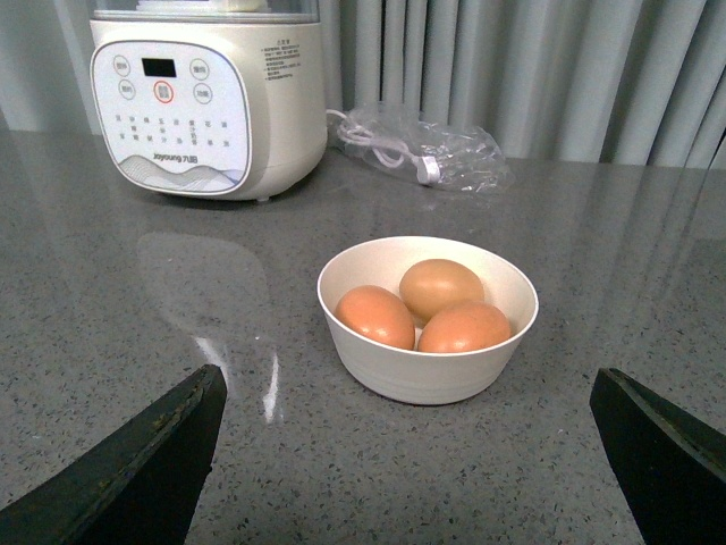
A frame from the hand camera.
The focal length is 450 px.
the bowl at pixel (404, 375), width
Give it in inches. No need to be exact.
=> 4 in
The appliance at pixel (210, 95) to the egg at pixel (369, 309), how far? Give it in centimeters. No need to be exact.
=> 26 cm
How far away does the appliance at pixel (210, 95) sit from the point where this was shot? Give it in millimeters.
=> 382 mm
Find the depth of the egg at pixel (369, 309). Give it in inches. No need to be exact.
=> 9 in
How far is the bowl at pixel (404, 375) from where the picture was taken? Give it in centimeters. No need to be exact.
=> 22 cm
